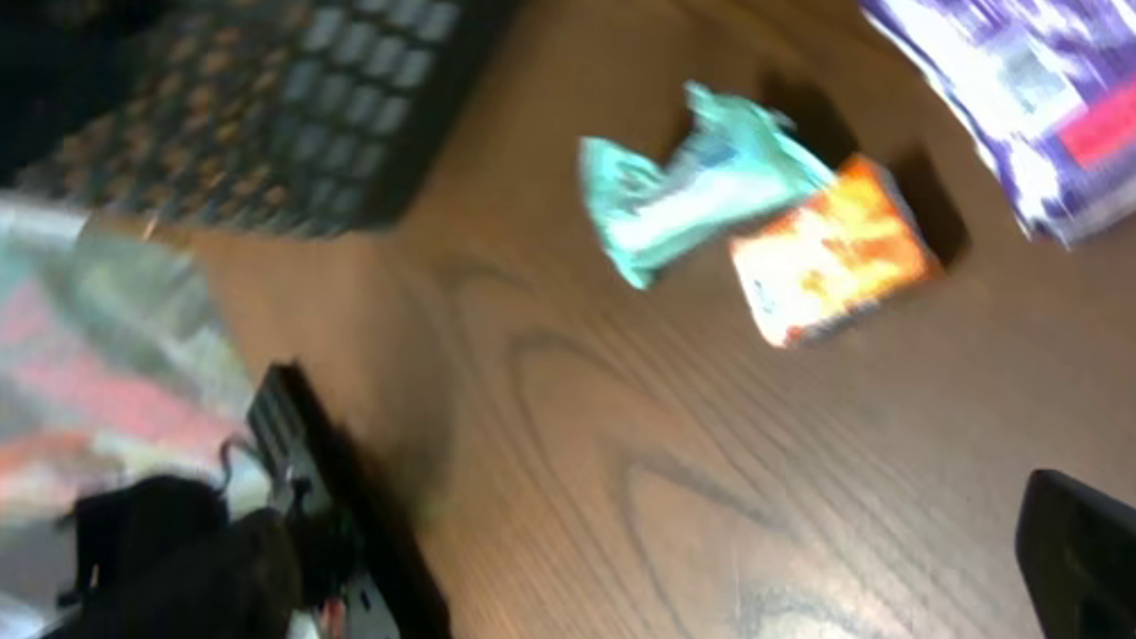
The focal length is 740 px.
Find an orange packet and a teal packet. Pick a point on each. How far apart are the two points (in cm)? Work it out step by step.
Orange packet: pixel (839, 254), depth ≈ 29.0 cm
Teal packet: pixel (744, 172), depth ≈ 32.0 cm
Offset across the image ≈ 4.9 cm
Depth offset = 32.0 − 29.0 = 3.0 cm
Straight-line distance = √(offset across the image² + depth offset²) = √(4.9² + 3.0²) = 5.7 cm
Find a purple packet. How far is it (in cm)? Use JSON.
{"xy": [1125, 16], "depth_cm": 21.2}
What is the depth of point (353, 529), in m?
0.487
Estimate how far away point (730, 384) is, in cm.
34.6
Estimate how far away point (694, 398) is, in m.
0.358
